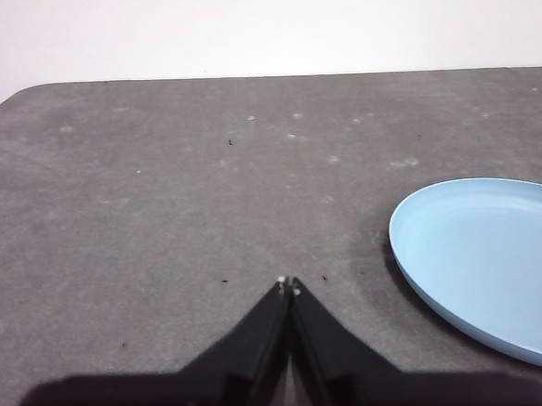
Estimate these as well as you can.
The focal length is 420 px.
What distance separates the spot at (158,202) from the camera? The spot at (158,202) sits about 400 millimeters away.
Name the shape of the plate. Round, with a raised rim
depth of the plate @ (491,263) 309 millimeters.
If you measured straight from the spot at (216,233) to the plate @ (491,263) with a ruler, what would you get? Roughly 216 millimeters in a straight line.
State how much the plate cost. Can't tell from the photo
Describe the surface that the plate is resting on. It is a dull, dark greyish-brown tabletop with small specks and pale marks.
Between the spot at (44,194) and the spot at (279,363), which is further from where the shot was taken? I think the spot at (44,194).
